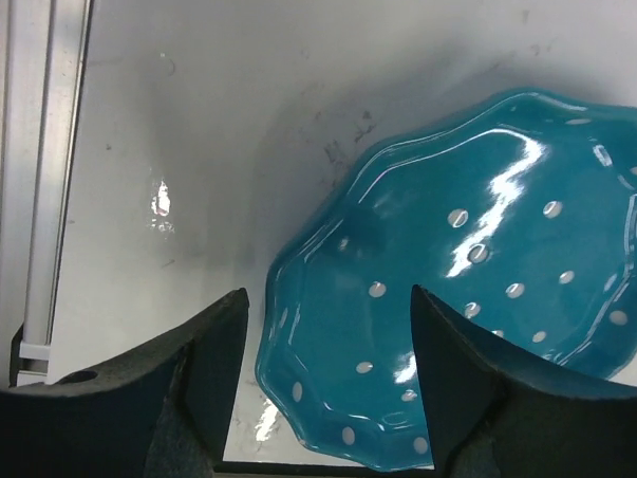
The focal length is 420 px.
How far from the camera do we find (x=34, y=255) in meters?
0.16

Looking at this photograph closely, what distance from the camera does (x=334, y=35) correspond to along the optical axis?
5.30 inches

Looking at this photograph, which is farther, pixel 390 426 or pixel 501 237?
pixel 390 426

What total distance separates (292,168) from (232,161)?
0.02 m

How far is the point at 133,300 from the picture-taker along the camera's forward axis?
0.17 meters

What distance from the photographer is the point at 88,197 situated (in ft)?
0.48

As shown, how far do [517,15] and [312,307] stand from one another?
0.439ft

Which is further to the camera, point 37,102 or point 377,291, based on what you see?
point 377,291

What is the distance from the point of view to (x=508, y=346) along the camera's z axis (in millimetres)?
89

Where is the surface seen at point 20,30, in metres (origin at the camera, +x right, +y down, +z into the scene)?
(-0.086, -0.060, 0.122)

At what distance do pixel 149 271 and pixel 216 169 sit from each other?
0.05 m

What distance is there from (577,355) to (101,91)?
0.25 metres

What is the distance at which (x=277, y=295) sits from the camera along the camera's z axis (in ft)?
0.57

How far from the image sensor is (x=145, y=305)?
171 millimetres

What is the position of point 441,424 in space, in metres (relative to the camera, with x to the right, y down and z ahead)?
(0.032, 0.048, 0.105)

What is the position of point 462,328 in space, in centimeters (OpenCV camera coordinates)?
(3.5, 2.2, 10.0)

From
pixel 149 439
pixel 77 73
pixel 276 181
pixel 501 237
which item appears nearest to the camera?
pixel 149 439

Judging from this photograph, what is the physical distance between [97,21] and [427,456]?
0.24m

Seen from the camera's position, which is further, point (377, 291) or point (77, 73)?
point (377, 291)

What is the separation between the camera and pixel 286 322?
0.587 feet

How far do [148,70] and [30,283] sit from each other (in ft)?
0.32

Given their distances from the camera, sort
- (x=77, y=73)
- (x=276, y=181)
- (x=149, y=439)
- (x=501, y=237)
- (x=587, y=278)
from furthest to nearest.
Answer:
(x=587, y=278) → (x=501, y=237) → (x=276, y=181) → (x=77, y=73) → (x=149, y=439)

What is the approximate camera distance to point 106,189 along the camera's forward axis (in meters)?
0.15
